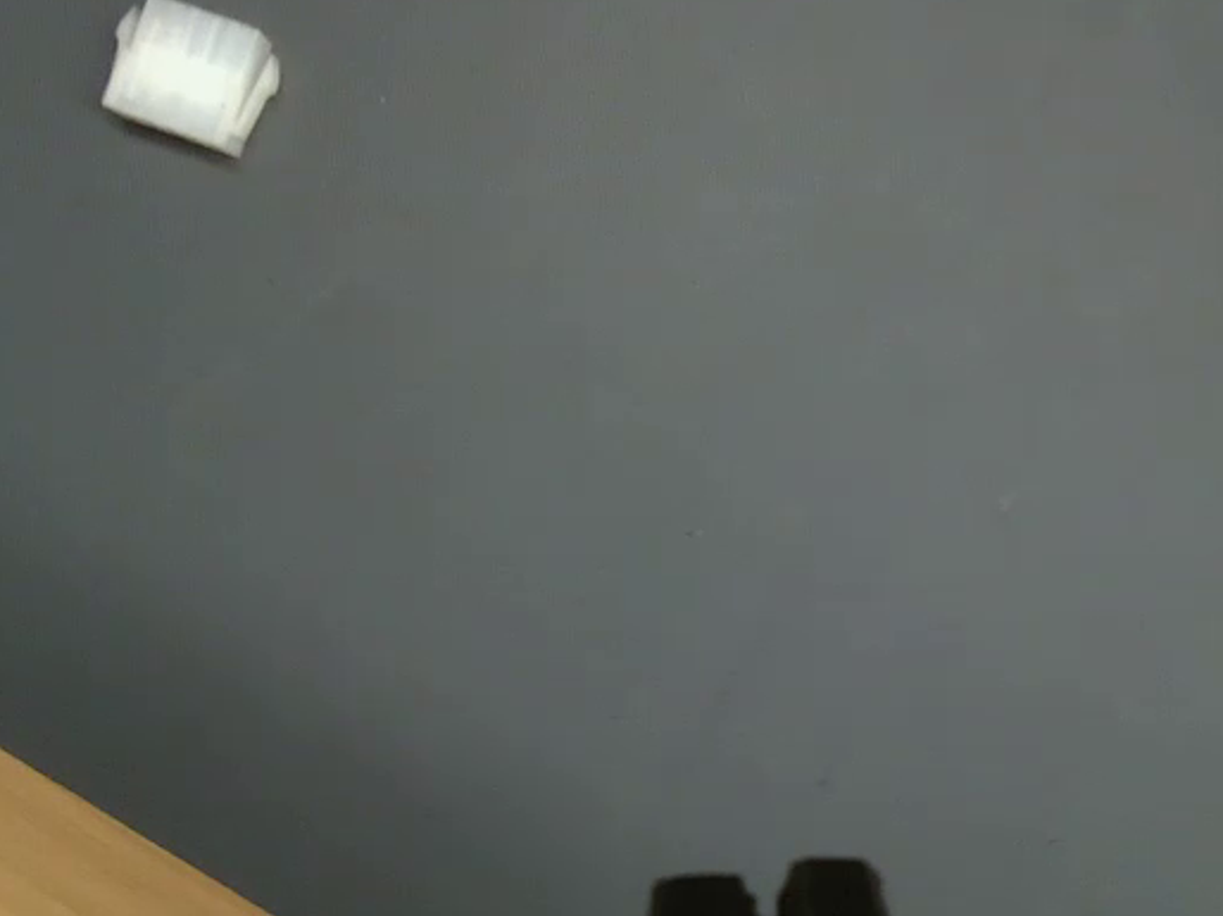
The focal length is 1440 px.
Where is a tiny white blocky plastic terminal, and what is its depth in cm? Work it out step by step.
Pixel: (193, 77)
Edges: (171, 132), (212, 15)
Size in the image = √((212 − 171)² + (132 − 15)²) = 124 px
True size ≈ 2.4 cm
Distance from the camera = focal length × true size ÷ size in the image = 1440 × 2.4 ÷ 124 = 27.9 cm
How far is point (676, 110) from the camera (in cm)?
30.3
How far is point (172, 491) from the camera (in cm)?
29.5
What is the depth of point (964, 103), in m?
0.31
